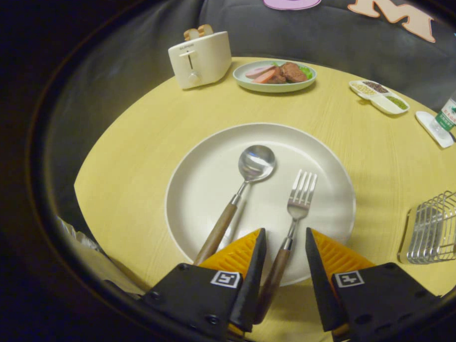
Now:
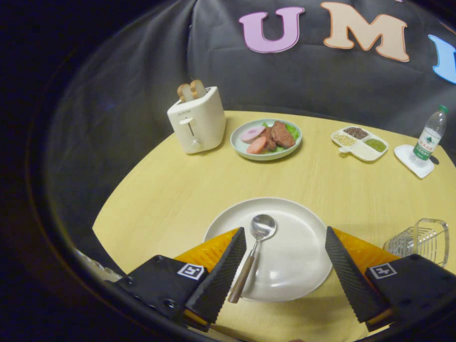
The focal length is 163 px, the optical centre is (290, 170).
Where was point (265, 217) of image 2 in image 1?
[263, 149]
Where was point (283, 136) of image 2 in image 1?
[294, 72]
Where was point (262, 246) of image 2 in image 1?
[252, 191]
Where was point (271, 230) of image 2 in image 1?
[267, 167]
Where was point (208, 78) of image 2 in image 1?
[219, 28]
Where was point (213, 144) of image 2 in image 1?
[213, 78]
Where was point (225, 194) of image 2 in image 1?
[216, 125]
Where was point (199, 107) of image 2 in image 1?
[203, 42]
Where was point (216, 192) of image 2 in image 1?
[205, 123]
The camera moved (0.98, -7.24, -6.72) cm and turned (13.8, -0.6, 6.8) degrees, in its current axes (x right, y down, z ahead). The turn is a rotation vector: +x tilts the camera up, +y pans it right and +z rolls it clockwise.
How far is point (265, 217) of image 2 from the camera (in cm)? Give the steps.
In image 1: (263, 149)
Lens distortion: too large to triangulate
Depth by eye: about 27.8 cm
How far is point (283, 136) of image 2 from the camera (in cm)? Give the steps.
In image 1: (294, 72)
Lens distortion: too large to triangulate
Depth by eye: about 46.1 cm
